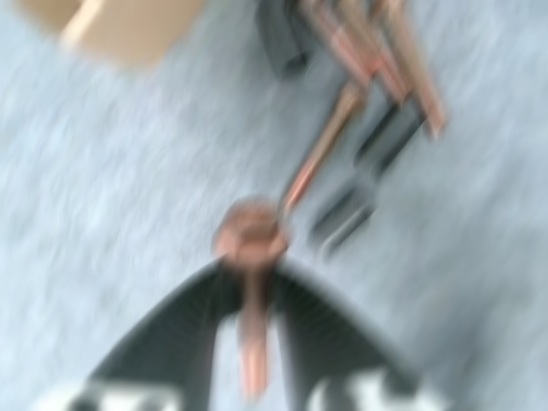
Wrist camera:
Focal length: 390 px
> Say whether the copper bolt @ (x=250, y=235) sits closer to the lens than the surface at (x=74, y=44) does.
Yes.
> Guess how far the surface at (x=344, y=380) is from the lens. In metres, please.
0.079 m.
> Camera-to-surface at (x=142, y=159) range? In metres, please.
0.241 m.
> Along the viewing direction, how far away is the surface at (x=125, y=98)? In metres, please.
0.237 m.
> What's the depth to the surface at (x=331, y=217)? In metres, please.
0.210 m.
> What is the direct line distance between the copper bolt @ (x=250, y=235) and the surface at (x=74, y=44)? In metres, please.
0.124 m.
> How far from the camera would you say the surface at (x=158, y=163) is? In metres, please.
0.239 m.
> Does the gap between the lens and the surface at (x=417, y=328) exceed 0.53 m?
No.
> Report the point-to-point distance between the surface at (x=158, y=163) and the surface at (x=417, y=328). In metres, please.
0.182 m.
